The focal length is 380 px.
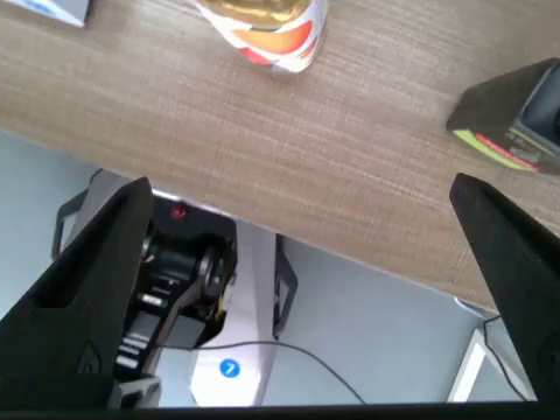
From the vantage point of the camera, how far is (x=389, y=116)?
0.278 meters

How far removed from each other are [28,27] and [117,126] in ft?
0.337

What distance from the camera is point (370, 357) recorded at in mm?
1065

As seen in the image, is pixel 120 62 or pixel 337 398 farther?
pixel 337 398

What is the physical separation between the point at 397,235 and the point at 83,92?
0.269 metres

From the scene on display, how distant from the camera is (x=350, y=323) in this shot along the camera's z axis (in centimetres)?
105.4

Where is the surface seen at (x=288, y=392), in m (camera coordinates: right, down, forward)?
(0.025, 0.525, 1.096)

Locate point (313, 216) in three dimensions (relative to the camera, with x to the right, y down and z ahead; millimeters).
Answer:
(26, 4, 297)

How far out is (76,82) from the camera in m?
0.292

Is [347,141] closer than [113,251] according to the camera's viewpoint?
No

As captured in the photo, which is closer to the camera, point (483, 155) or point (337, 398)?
point (483, 155)

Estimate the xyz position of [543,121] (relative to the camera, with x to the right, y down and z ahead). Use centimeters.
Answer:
(13.0, -4.4, 18.9)

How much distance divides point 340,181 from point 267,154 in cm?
5.9

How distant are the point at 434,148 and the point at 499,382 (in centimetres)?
101.8

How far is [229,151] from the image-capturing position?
292 mm

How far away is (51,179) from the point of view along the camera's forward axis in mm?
1108

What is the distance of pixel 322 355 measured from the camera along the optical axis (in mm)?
1072

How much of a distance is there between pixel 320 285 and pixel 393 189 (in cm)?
78.5

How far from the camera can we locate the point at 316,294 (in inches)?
41.17

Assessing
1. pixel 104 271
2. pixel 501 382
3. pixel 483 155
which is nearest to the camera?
pixel 104 271

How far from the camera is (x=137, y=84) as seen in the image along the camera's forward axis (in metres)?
0.288

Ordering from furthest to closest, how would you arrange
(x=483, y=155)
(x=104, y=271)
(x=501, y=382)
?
(x=501, y=382) → (x=483, y=155) → (x=104, y=271)

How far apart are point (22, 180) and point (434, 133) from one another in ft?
3.959
